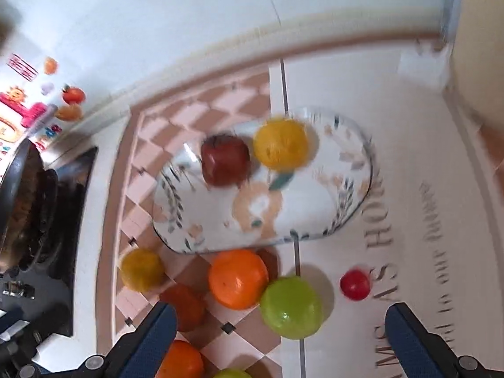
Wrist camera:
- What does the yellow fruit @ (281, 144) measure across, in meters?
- I'd put it at 0.062 m.
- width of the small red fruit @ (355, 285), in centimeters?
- Just about 2.9 cm.
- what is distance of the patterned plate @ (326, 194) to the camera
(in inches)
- That's 11.3 in.
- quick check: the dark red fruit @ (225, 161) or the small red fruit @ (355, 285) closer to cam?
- The small red fruit is in front.
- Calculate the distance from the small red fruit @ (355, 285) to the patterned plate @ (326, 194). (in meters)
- Best guess: 0.102 m.
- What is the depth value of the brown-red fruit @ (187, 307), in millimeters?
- Close to 266 mm.
